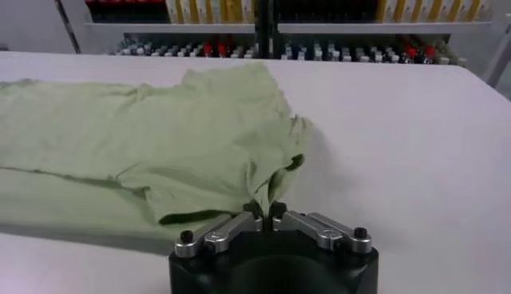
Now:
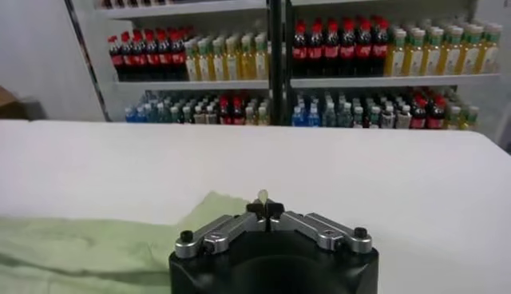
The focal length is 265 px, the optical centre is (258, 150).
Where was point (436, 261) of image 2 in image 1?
[403, 171]
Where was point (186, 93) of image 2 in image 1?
[168, 40]
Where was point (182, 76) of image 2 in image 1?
[162, 17]
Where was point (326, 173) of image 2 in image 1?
[305, 99]
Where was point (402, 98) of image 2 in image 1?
[391, 49]
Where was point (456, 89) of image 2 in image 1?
[448, 40]
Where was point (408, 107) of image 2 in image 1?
[397, 57]
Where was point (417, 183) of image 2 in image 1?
[395, 108]
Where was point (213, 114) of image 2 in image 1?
hidden
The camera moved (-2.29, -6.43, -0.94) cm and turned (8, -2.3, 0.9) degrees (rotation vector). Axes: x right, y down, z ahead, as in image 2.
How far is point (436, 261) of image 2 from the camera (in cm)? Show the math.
Match in image 1: (403, 171)
Lens distortion: small
Without the rotation = (403, 171) rotated by (-8, 2.3, -0.9) degrees = (421, 207)
Parallax in y = 207 - 261 = -54 px
Pixels from centre = 207 - 150 = 57 px
Depth = (focal length * move down - pixels from centre * move ahead) / parallax = (265 * (-6.43) - 57 * (-0.94)) / (-54) = (-1703.95 - (-53.58)) / (-54) = -1650.37 / (-54) = 30.6 cm
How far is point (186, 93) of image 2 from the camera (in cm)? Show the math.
Match in image 1: (168, 40)
Lens distortion: small
Without the rotation = (168, 40) rotated by (-8, 2.3, -0.9) degrees = (182, 84)
Parallax in y = 84 - 93 = -9 px, too small to triangulate
Depth: about 164.8 cm
